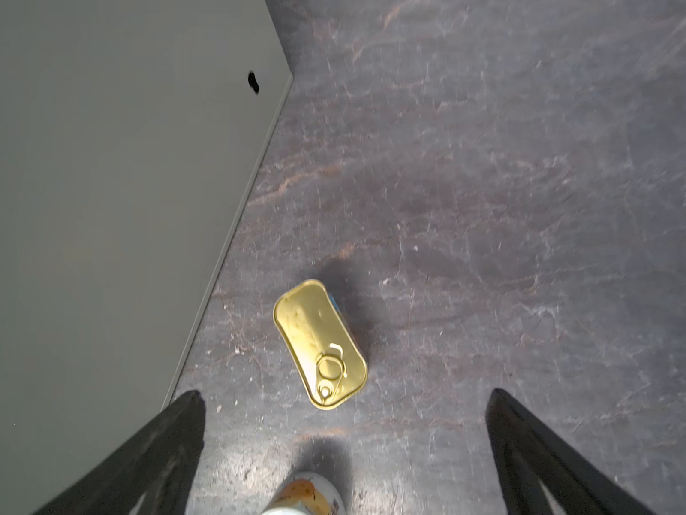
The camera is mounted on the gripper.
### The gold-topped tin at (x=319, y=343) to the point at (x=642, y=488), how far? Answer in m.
0.288 m

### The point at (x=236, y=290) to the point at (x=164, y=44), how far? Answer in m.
0.222 m

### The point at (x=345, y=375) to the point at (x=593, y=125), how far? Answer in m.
0.370 m

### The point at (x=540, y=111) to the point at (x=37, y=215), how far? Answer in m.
0.460 m

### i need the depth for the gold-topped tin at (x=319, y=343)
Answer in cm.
26.0 cm

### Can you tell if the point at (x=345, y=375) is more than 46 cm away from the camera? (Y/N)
N

